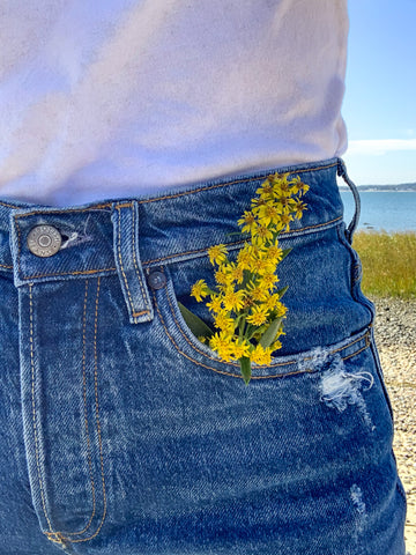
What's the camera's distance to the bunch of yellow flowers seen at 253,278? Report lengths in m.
The camera is 0.40 m from the bunch of yellow flowers seen at 253,278.
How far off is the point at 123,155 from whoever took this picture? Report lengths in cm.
Looks like 41 cm.
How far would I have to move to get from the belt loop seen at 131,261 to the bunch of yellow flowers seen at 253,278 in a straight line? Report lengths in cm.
That's roughly 6 cm.
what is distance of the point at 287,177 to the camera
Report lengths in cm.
Maybe 42 cm.
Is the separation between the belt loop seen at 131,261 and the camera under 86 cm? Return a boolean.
true
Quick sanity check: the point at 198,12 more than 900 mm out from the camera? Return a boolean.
false
